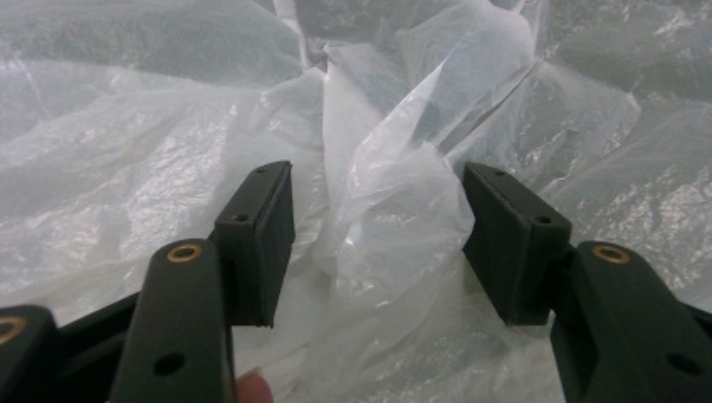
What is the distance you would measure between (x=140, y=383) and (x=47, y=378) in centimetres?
2.7

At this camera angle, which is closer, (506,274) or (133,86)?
(506,274)

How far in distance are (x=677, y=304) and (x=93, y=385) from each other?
0.10 meters

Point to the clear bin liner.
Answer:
[395, 202]

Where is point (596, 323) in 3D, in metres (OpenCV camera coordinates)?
(0.041, 0.021, 0.062)

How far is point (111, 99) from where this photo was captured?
0.526 feet

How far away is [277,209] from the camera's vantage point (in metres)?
0.09

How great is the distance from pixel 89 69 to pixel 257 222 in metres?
0.14

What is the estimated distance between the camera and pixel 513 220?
8.4 cm

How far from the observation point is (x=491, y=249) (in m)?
0.10

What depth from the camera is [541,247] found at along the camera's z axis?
7.9 centimetres

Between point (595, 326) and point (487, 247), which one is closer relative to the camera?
point (595, 326)

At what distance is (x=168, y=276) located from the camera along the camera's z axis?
68 millimetres

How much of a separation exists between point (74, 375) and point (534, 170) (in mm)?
137

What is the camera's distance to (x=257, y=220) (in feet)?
0.27

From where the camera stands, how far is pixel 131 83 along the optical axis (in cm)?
16.3

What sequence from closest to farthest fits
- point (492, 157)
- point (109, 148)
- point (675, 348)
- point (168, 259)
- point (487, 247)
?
point (675, 348)
point (168, 259)
point (487, 247)
point (492, 157)
point (109, 148)

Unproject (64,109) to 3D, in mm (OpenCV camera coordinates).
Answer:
(-130, -41, 161)
